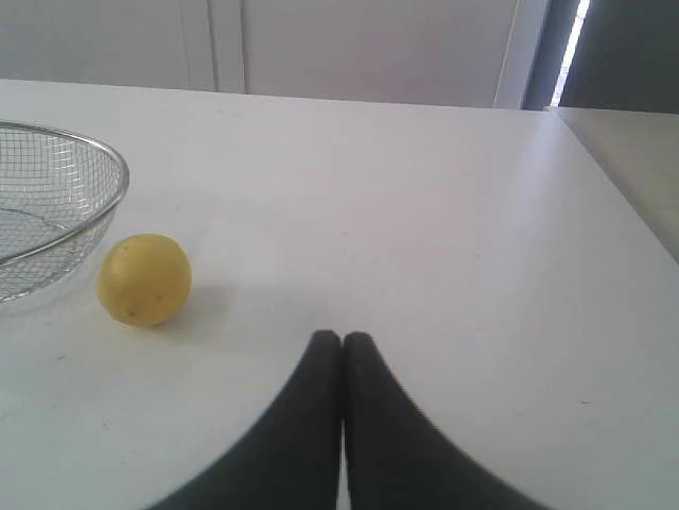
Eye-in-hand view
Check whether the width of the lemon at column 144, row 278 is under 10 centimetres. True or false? True.
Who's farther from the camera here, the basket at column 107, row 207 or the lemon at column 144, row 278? The basket.
